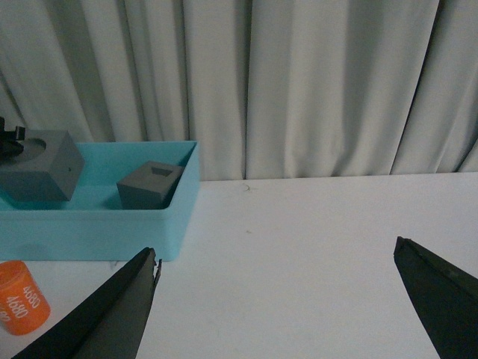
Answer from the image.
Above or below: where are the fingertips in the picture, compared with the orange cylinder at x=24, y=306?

Above.

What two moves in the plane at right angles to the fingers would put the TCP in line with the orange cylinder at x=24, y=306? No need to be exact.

Left 10 in, down 9 in.

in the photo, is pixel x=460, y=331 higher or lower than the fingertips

Lower.

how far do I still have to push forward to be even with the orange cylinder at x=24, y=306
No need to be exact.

6 in.

